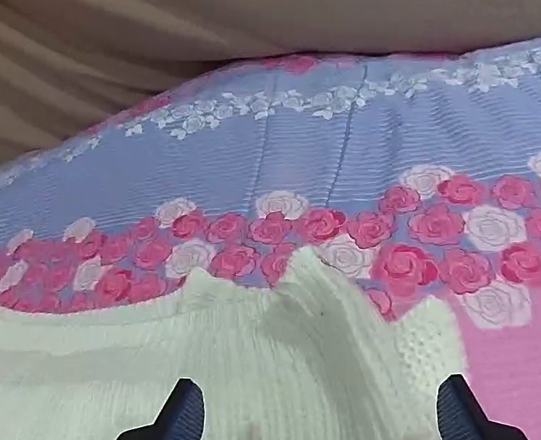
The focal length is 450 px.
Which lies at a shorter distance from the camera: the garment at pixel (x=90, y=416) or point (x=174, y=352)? The garment at pixel (x=90, y=416).
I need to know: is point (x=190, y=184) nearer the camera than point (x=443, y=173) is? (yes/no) No
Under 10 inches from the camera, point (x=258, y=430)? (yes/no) Yes
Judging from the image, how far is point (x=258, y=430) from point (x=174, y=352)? 2.8 inches
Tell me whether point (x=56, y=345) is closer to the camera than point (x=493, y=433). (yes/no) No
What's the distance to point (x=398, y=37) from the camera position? 18.0 inches from the camera.
